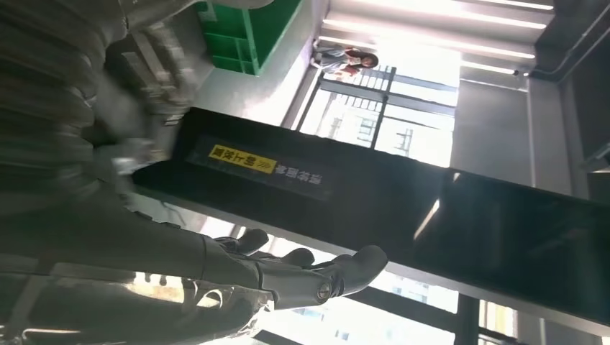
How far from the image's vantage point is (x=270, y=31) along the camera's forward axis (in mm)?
612

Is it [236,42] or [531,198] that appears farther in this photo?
[236,42]

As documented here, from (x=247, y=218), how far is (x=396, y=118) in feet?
11.61

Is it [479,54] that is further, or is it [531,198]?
[479,54]

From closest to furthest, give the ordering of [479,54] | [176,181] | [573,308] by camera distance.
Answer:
1. [573,308]
2. [176,181]
3. [479,54]

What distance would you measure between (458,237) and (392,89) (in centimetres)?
380.0

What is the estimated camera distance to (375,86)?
3906 millimetres

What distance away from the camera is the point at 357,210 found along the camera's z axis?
0.35 metres

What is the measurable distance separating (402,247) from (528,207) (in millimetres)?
152

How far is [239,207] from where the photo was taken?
1.209 ft

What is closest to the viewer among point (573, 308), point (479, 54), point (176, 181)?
point (573, 308)

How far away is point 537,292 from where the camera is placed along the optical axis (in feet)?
0.99

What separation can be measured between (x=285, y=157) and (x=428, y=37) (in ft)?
12.43

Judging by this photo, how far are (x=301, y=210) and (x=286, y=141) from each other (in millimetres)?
101

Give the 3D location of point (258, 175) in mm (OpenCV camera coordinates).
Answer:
(-57, -2, 387)

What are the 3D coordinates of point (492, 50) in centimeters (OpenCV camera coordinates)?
(206.0, -138.0, 335.5)

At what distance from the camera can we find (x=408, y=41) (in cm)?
358.7

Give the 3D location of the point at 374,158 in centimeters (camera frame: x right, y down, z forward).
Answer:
(8.7, -2.3, 38.5)

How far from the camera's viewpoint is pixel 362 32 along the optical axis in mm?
3707

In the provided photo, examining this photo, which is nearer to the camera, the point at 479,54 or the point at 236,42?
the point at 236,42

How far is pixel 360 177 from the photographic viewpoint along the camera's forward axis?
14.73 inches

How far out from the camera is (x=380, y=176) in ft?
1.22

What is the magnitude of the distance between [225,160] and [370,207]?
19.2cm
